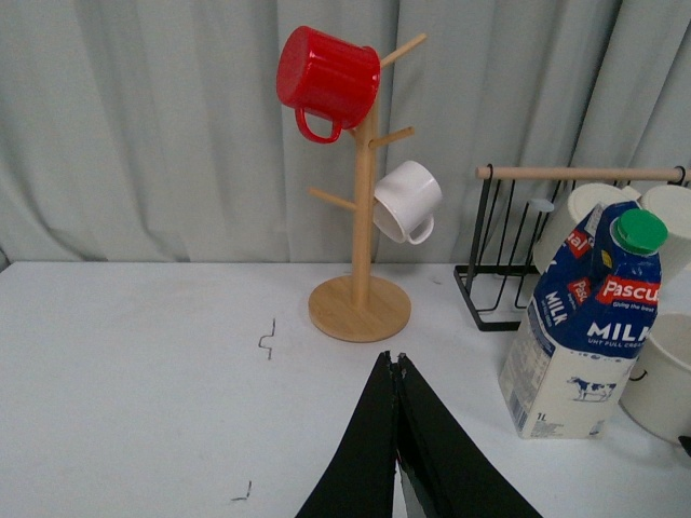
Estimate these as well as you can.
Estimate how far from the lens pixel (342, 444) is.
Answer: 7.0 cm
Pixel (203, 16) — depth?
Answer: 43.4 cm
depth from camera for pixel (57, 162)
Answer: 52.9 cm
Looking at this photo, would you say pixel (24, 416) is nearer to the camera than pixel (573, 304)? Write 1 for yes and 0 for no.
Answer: 0
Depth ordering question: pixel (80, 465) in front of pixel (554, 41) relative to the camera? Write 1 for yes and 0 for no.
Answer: 1
